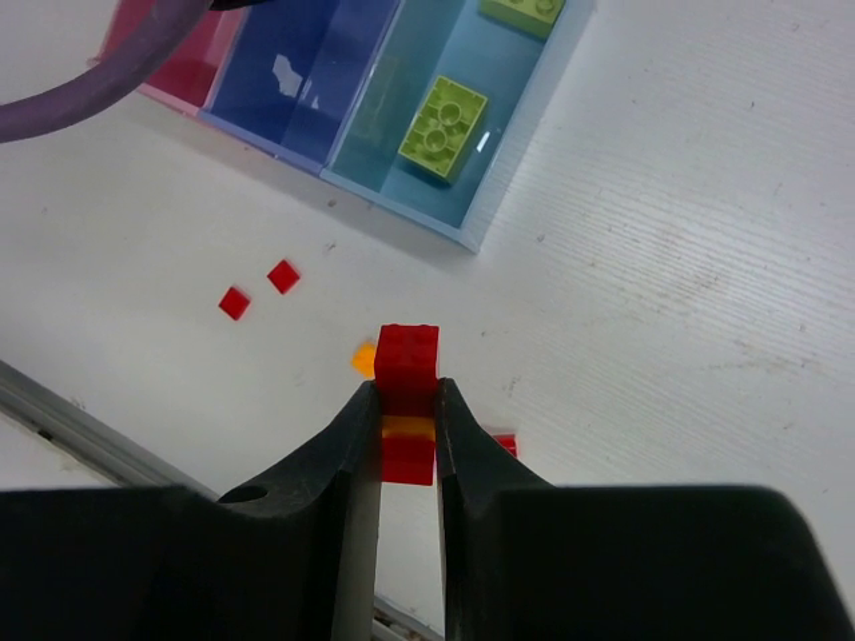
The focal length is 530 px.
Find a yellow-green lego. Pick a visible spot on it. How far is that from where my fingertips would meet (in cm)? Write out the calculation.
Where the fingertips would meet: pixel (411, 392), depth ≈ 14.9 cm
Yellow-green lego: pixel (441, 136), depth ≈ 29.0 cm
Ahead = object depth − fingertip depth = 29.0 − 14.9 = 14.1 cm
Right of the fingertips ≈ 1.2 cm
Down from the fingertips ≈ -12.2 cm
Total distance = √(ahead² + right² + down²) = √(14.1² + 1.2² + (-12.2)²) = 18.7 cm
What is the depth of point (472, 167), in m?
0.305
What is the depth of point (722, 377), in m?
0.284
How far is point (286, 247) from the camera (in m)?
0.335
